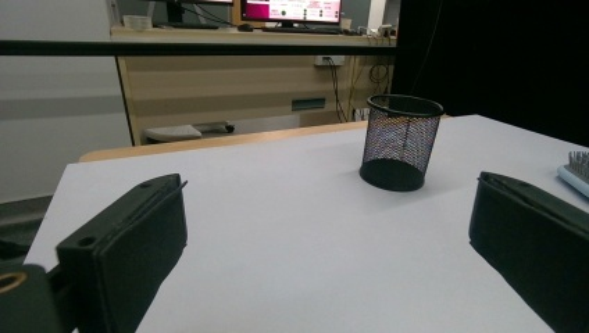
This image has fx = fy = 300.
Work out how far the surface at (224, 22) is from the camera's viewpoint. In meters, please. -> About 1.751m.
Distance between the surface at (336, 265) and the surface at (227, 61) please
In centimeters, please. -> About 133.8cm.
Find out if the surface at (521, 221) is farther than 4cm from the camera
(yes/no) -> Yes.
